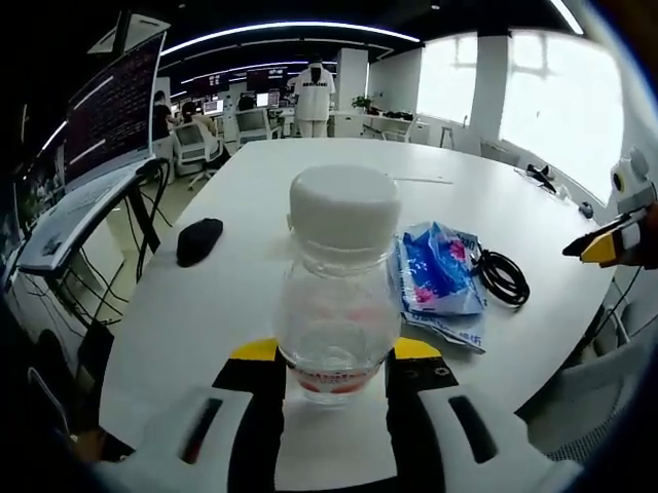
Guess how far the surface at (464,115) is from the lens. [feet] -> The surface at (464,115) has a depth from the camera of 8.8 feet.
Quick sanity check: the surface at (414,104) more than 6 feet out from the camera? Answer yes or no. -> yes
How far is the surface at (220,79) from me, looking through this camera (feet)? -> The surface at (220,79) is at a depth of 7.3 feet.
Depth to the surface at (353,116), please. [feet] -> From where the picture was taken, the surface at (353,116) is about 9.6 feet away.
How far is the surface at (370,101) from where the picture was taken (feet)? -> The camera is separated from the surface at (370,101) by 10.6 feet.
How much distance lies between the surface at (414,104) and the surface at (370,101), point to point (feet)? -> From the surface at (414,104) to the surface at (370,101) it is 4.7 feet.
